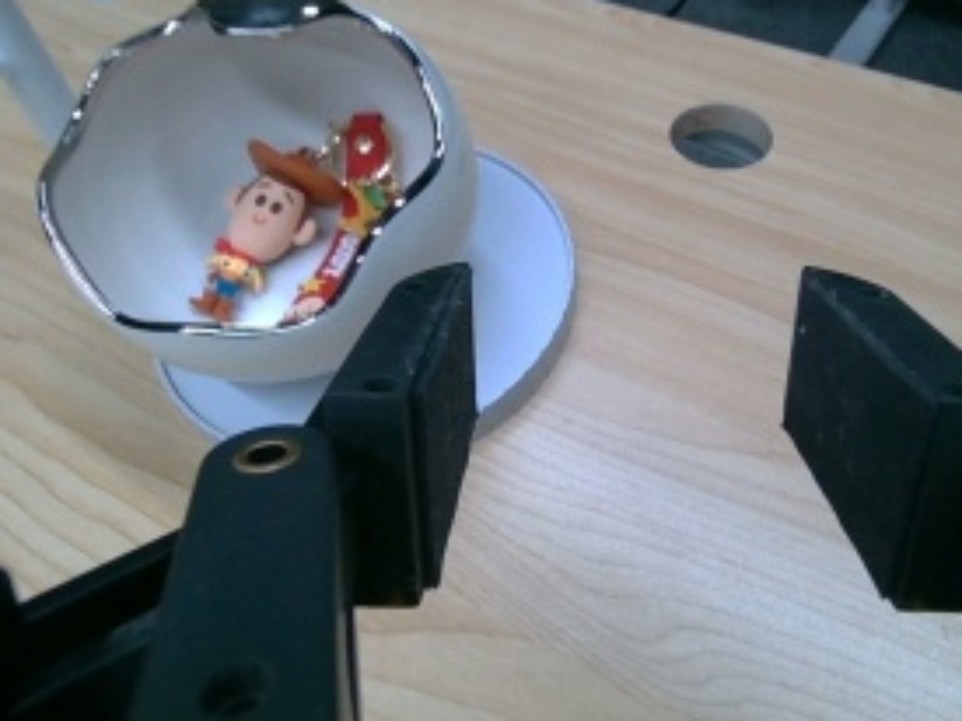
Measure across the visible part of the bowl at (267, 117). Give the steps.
True size ≈ 12.7 cm
Edge pixels: (102, 313), (414, 42)
Apparent size = √((414 - 102)² + (313 - 42)²) = 413 px
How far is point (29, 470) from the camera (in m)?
0.273
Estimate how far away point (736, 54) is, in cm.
41.5
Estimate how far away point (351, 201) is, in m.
0.299
